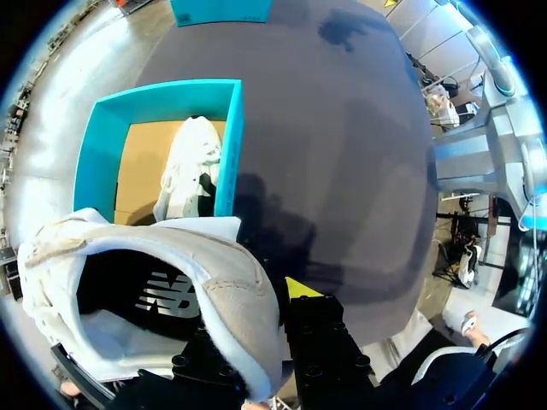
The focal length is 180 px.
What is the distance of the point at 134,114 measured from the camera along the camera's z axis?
26.2 centimetres

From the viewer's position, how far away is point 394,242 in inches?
15.90

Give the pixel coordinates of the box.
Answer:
[235,145]

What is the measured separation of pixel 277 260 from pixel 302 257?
5.5 cm

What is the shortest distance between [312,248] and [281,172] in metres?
0.172

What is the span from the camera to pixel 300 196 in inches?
14.39

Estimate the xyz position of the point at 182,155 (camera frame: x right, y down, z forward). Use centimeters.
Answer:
(-13.9, -8.5, 24.8)

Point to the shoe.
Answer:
[172,291]

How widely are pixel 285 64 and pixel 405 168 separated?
0.432 m

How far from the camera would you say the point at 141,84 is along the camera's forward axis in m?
0.304

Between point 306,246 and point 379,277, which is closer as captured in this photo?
point 306,246

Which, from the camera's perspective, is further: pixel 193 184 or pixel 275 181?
pixel 275 181

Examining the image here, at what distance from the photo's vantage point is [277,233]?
1.187 feet

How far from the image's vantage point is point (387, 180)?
39.4 centimetres

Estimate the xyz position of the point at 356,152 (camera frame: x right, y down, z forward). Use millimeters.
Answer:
(201, -135, 380)

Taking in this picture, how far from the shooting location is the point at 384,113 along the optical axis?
1.281 ft

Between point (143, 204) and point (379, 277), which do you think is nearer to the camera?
point (143, 204)

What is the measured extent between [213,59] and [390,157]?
1.751 feet

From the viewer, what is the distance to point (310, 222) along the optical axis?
1.215ft
